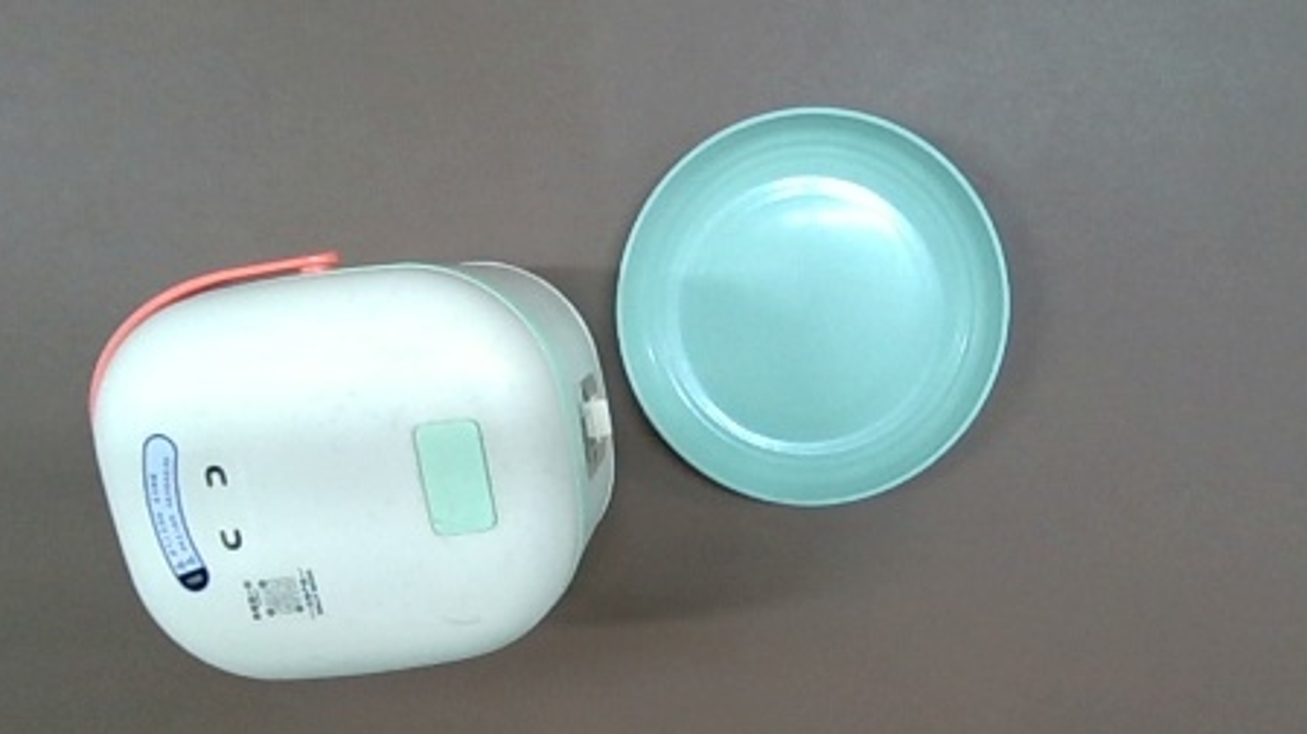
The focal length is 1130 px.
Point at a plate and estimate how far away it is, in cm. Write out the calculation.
Location: (810, 272)
Endpoints: (813, 109), (813, 505)
Size in the image = 505 - 109 = 396 px
Real size ≈ 19.9 cm
Distance from the camera = focal length × real size / size in the image = 1130 × 19.9 / 396 = 56.8 cm
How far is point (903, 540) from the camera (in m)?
0.622
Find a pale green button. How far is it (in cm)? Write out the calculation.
Location: (449, 447)
Endpoints: (444, 423), (467, 534)
Size in the image = √((467 - 444)² + (534 - 423)²) = 113 px
Real size ≈ 4.4 cm
Distance from the camera = focal length × real size / size in the image = 1130 × 4.4 / 113 = 44.0 cm
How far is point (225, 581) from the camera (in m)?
0.444
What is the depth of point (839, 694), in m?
0.647
